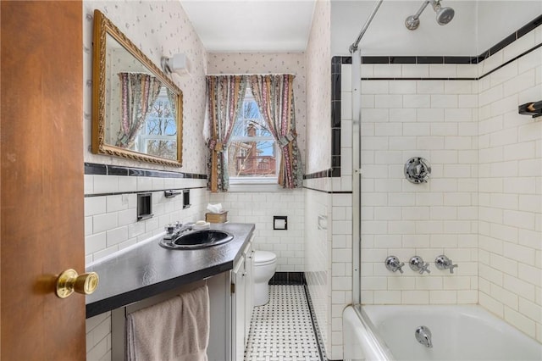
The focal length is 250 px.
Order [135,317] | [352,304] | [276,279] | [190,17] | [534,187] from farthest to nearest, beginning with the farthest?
1. [276,279]
2. [190,17]
3. [352,304]
4. [534,187]
5. [135,317]

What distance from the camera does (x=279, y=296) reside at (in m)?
2.56

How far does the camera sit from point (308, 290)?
252 cm

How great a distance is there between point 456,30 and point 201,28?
2.06 meters

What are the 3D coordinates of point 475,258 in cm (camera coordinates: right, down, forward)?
(129, 49, 159)

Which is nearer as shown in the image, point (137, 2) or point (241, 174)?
point (137, 2)

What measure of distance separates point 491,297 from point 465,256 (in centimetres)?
25

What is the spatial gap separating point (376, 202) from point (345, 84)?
75 centimetres

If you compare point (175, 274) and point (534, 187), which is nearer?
point (175, 274)

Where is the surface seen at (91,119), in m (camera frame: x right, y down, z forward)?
(-0.78, -0.26, 1.09)

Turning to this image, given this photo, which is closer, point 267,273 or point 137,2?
point 137,2

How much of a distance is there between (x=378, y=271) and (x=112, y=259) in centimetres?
148

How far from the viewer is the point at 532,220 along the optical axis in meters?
1.26

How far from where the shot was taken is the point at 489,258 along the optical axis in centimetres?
151

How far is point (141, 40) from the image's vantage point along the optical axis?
4.88ft

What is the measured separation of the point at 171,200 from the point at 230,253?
0.84m

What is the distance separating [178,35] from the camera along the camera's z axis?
2.03m

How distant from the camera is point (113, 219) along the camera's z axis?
1.20 metres

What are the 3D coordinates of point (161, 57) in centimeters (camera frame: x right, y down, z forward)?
(-76, -85, 174)

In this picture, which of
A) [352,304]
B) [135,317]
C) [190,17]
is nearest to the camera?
[135,317]

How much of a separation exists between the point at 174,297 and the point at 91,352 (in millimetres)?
329

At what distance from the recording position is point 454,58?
156 cm

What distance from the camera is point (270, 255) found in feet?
7.94
